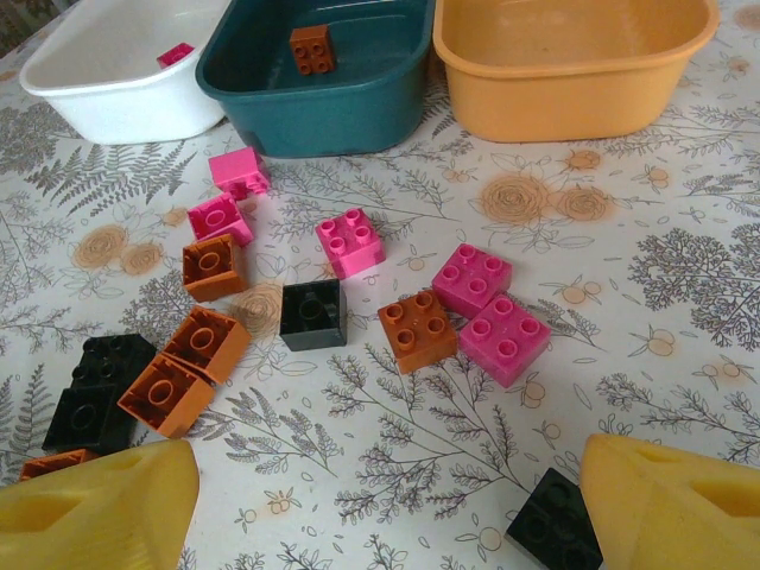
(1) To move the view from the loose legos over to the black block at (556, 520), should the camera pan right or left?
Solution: right
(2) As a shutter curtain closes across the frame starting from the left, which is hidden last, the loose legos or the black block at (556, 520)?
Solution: the black block
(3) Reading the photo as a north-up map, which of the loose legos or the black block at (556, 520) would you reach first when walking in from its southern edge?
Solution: the black block
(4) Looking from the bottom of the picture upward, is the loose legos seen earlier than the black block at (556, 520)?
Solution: no
